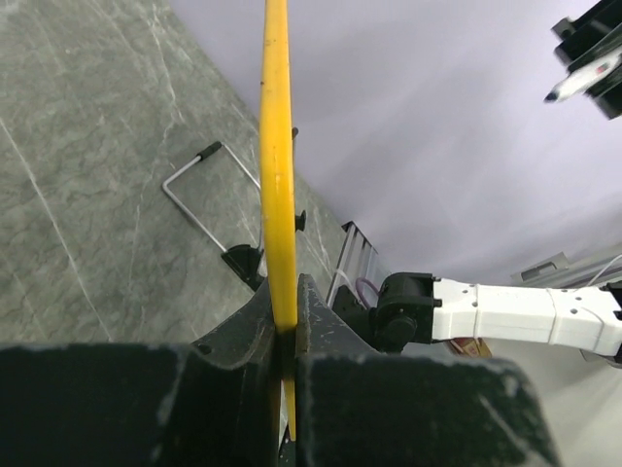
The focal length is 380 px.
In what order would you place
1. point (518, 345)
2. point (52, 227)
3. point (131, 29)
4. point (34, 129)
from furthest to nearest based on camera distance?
point (518, 345) > point (131, 29) > point (34, 129) > point (52, 227)

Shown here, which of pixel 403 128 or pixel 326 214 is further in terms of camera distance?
pixel 326 214

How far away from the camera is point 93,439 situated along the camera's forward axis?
2.8 cm

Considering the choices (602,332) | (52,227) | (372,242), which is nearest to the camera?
(52,227)

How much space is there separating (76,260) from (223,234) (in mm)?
175

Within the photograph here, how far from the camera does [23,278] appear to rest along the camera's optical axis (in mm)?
268

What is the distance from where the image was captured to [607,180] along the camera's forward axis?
25.14 inches

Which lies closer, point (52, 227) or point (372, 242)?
point (52, 227)

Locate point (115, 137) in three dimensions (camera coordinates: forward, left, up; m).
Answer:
(0.393, 0.202, 0.102)

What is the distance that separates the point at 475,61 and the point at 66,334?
63.4cm

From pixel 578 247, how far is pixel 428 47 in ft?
1.54

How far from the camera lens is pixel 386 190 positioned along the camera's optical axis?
0.72 meters

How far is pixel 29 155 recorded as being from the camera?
1.024ft

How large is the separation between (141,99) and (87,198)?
17.3 centimetres

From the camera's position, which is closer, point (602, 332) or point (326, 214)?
point (602, 332)

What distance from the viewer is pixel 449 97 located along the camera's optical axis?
2.028 feet

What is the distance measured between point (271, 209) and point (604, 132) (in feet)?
2.41

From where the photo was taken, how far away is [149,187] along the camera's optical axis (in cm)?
39.9

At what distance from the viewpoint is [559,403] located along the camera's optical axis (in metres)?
0.96

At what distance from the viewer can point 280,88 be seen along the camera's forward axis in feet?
0.25

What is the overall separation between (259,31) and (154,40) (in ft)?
0.57

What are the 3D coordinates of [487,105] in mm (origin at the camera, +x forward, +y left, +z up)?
(613, -289, 212)

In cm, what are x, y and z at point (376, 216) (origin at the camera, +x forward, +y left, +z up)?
(75.6, -13.3, 3.9)
